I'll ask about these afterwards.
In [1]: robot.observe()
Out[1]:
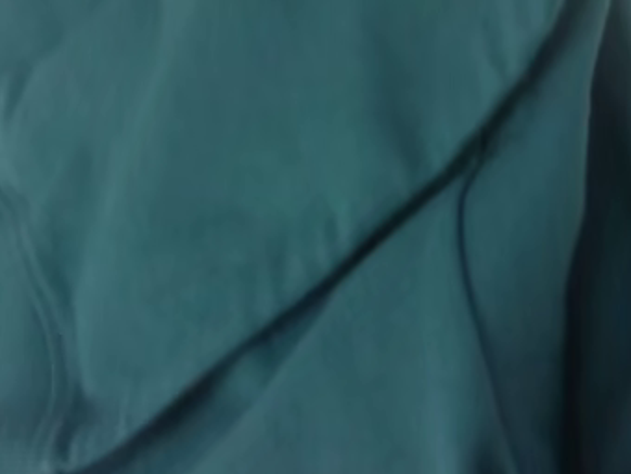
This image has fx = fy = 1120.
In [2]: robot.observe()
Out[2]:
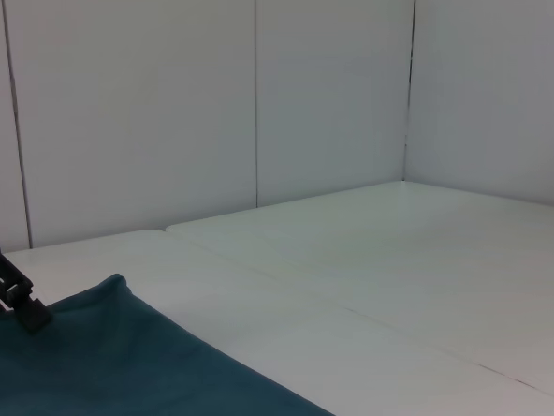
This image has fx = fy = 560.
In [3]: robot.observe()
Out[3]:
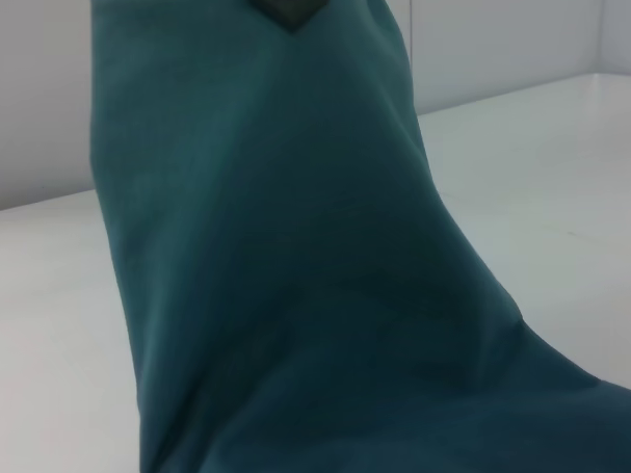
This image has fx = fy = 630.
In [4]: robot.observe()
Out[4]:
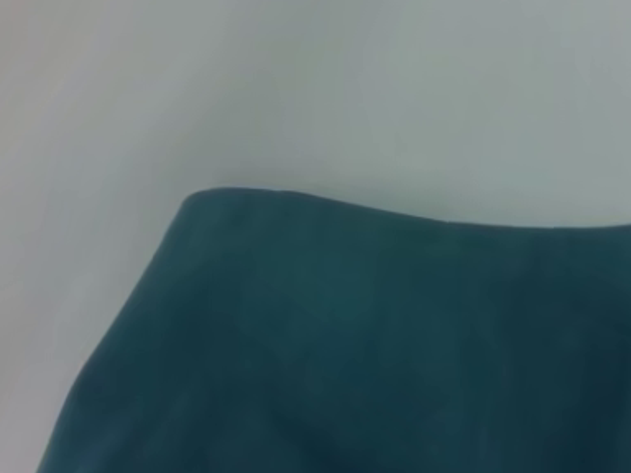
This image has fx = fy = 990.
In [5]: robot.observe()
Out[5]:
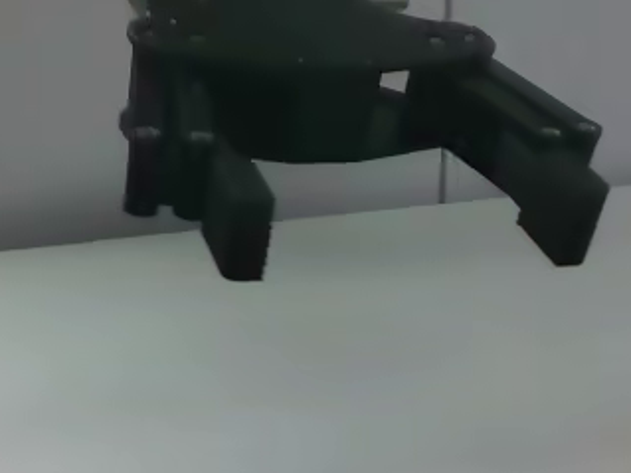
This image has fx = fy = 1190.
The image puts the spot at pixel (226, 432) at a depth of 59.6 cm.
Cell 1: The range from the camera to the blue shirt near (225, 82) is 22.4 cm.
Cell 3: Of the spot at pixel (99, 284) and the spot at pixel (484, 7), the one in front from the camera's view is the spot at pixel (99, 284).
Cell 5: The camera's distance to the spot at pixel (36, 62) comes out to 81.2 cm.
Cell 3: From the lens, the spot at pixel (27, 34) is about 65.8 cm away.
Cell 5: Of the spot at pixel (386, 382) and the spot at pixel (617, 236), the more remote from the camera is the spot at pixel (617, 236).
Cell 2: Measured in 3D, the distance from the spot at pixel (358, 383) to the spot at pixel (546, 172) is 71.2 cm.
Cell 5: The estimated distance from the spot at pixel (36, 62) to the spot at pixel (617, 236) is 40.8 cm.
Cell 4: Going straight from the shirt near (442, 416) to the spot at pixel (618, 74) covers 14.8 cm.
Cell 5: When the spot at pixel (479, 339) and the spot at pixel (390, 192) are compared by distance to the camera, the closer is the spot at pixel (479, 339).
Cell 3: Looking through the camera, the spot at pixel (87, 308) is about 44.0 cm away.
